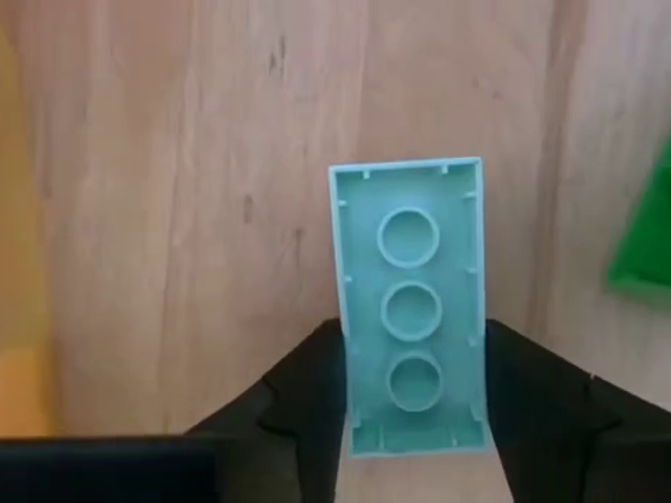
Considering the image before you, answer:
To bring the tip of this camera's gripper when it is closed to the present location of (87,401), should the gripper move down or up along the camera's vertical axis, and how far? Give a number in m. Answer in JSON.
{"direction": "down", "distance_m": 0.020}

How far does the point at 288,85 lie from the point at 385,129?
2.8cm

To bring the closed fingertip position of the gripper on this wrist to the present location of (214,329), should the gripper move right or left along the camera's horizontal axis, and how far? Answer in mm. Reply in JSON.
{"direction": "left", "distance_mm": 49}

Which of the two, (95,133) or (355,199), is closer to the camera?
(355,199)

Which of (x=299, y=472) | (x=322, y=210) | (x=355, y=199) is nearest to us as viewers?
(x=299, y=472)

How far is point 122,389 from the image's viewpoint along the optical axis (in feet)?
0.41

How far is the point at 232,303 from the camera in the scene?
12.1cm

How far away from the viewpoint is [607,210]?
112 mm

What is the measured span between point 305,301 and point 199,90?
0.205ft

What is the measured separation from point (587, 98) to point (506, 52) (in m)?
0.02

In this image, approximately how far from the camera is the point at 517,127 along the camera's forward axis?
4.50 inches

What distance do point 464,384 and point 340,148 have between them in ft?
0.22

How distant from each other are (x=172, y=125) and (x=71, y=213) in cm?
3.6

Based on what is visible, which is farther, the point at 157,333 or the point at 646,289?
the point at 157,333

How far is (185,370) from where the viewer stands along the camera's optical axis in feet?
0.40

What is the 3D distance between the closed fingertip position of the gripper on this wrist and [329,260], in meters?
0.03

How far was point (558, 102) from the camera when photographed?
113 millimetres

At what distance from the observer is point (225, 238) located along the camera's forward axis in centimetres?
12.2

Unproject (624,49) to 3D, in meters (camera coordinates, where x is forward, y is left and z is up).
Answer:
(0.112, -0.075, 0.052)

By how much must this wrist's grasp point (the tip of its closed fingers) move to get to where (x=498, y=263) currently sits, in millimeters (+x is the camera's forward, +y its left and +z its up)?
(6, -25, 17)

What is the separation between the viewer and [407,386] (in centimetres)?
9.7

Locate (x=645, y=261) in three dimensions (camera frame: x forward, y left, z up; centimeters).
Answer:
(10.3, -7.4, -0.2)

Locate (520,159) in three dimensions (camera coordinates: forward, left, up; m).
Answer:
(0.114, -0.048, 0.024)

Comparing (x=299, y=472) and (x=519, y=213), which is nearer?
(x=299, y=472)

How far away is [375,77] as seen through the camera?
118mm

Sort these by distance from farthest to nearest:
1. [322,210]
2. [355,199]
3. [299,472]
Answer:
[322,210] > [355,199] > [299,472]

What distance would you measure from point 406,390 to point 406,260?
0.093 ft
